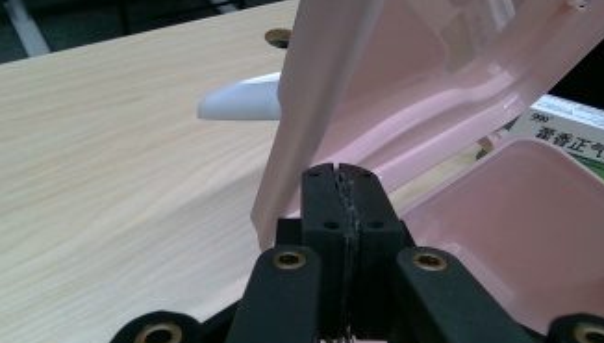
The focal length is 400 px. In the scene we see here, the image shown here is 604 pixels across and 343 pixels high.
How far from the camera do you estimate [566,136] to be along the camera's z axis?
0.362 m

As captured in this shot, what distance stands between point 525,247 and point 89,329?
0.319 metres

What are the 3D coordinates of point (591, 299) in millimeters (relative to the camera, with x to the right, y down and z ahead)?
(202, 89, 277)

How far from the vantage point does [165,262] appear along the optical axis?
0.306 m

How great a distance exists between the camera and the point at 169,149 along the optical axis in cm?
38.1

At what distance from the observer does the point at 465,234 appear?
1.106 feet

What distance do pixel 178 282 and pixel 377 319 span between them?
24.6 centimetres

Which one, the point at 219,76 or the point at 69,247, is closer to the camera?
the point at 69,247

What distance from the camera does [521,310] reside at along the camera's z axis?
1.052 ft

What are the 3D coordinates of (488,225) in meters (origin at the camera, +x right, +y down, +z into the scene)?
(0.148, 0.043, 0.318)

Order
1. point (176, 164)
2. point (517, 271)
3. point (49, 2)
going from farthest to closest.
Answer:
point (49, 2), point (176, 164), point (517, 271)

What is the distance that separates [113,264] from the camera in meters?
0.299

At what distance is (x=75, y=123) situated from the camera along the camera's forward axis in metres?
0.385

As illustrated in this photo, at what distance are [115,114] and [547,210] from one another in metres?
0.387

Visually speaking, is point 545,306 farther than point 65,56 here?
No

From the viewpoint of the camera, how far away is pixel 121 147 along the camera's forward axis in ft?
1.228

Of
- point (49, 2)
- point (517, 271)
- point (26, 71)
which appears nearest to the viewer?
point (517, 271)

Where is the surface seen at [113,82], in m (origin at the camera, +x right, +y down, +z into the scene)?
(-0.203, -0.096, 0.432)

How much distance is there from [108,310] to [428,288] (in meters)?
0.273

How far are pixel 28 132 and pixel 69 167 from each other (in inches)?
2.44

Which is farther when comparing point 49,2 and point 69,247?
point 49,2

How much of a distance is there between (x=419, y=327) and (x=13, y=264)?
0.322 metres

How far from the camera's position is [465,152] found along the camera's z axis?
44.4 cm
